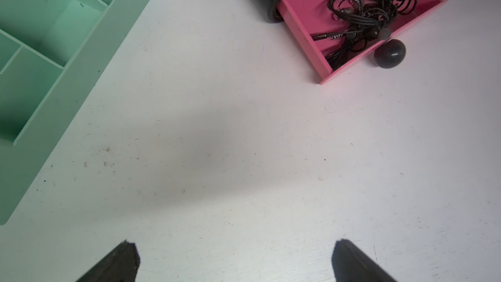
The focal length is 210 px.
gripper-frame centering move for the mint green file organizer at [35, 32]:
Left: 218mm, up: 77mm
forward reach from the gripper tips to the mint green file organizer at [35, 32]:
184mm
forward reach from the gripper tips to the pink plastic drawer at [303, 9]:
248mm
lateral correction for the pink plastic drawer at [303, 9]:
Right
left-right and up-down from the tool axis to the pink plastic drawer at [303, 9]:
Right: 87mm, up: 100mm
